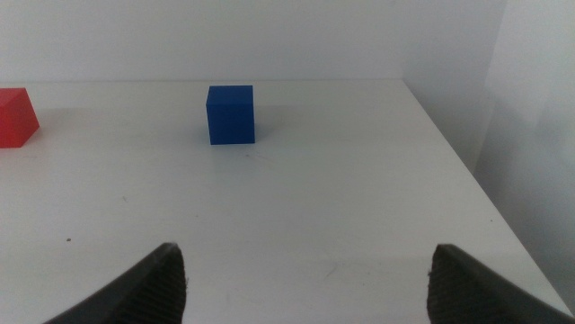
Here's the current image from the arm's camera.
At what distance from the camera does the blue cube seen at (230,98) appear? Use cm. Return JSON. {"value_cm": 45.3}
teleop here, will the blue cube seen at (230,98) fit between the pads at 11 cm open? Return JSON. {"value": true}
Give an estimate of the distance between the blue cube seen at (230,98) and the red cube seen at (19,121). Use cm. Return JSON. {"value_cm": 24.4}
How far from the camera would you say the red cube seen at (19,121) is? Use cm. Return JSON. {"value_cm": 46.6}
